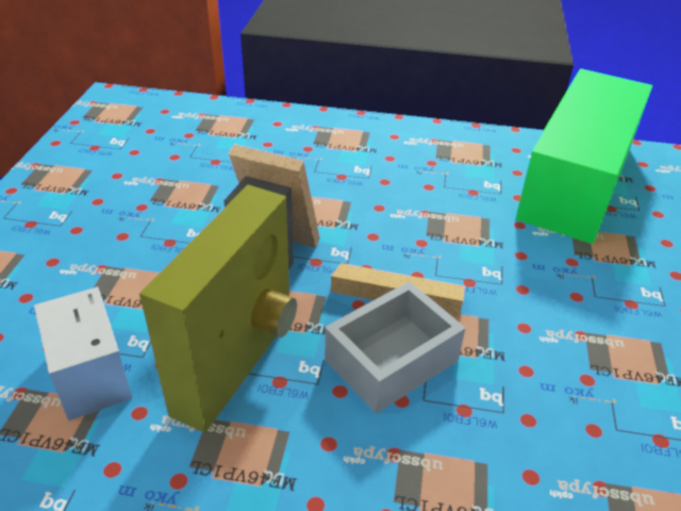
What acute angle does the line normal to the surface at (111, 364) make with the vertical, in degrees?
90 deg
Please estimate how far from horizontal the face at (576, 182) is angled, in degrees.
90 deg
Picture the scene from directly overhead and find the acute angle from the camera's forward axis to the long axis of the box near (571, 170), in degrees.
27 deg
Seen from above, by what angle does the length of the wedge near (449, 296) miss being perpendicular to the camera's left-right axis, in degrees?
77 deg
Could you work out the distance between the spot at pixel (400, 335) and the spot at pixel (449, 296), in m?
0.072 metres
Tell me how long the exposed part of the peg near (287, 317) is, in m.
0.027 metres
